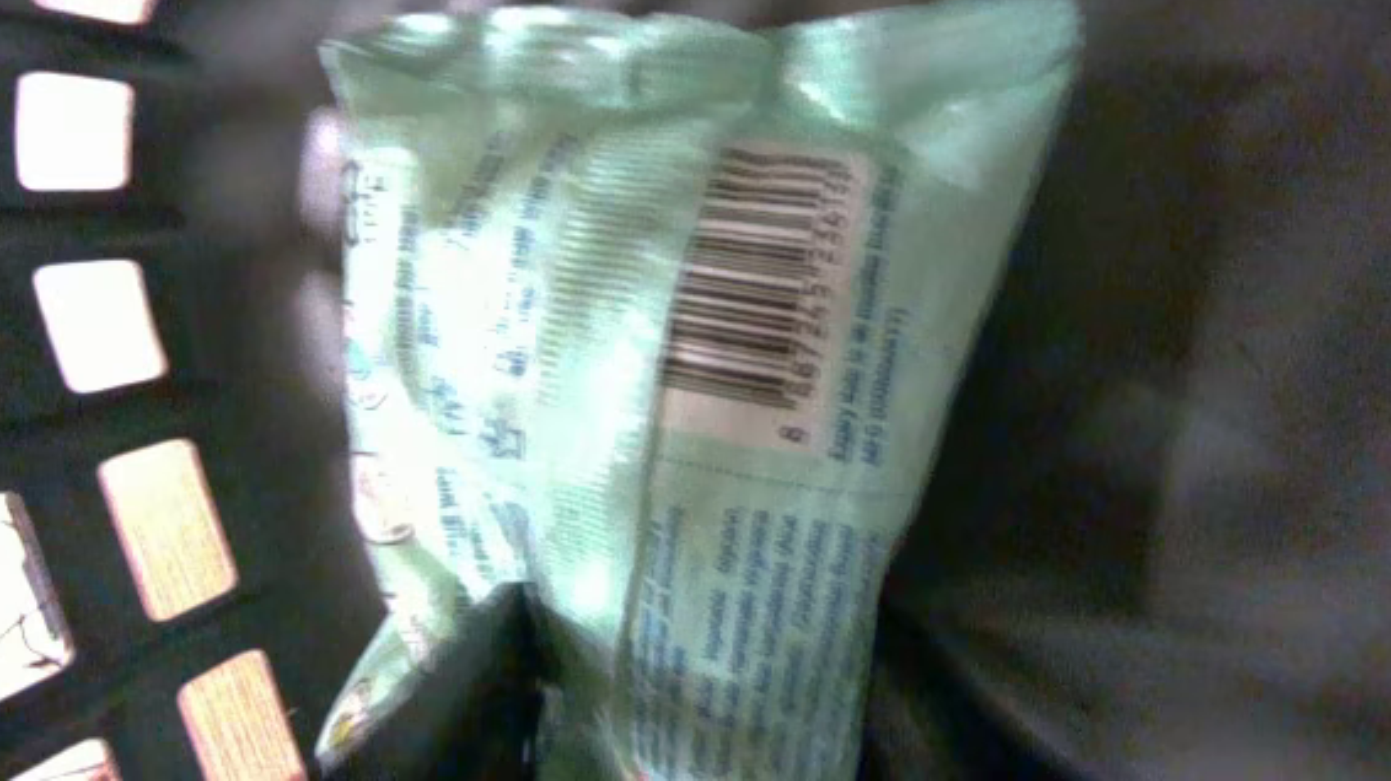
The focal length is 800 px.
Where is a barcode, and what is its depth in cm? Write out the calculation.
Pixel: (760, 288)
Edge pixels: (742, 407), (785, 152)
Size in the image = sqrt((785 - 742)**2 + (407 - 152)**2) = 259 px
Physical size ~ 2.2 cm
Depth = focal length * physical size / size in the image = 800 * 2.2 / 259 = 6.8 cm
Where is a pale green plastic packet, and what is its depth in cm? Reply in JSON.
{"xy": [684, 207], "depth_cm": 7.1}
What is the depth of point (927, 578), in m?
0.10
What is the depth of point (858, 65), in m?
0.08
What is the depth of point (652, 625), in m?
0.07
